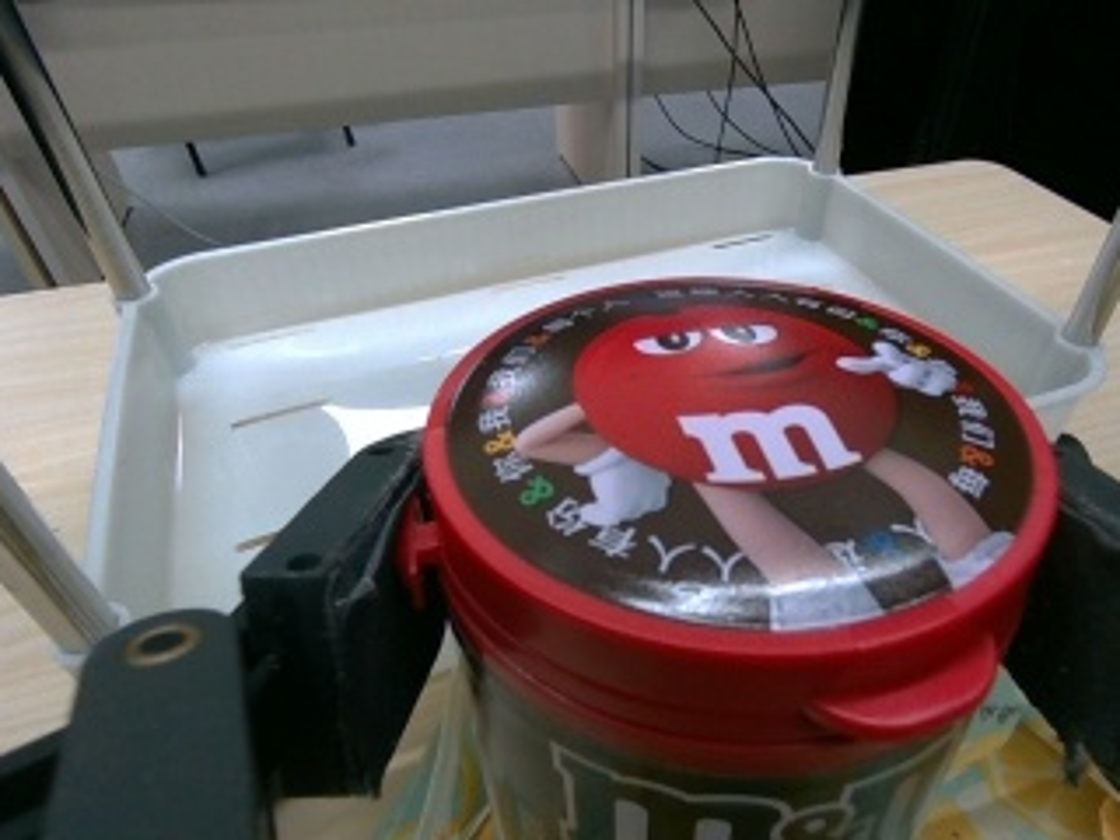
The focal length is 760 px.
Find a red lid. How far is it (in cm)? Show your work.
Position in the image: (743, 470)
Opposite edges: (428, 477), (1043, 545)
Size in pixels = √((1043 - 428)² + (545 - 477)²) = 619 px
Real size ≈ 5.7 cm
Depth = focal length · real size / size in pixels = 760 · 5.7 / 619 = 7.0 cm
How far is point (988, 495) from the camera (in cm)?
7.3
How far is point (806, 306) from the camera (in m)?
0.104
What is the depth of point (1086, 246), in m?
0.484
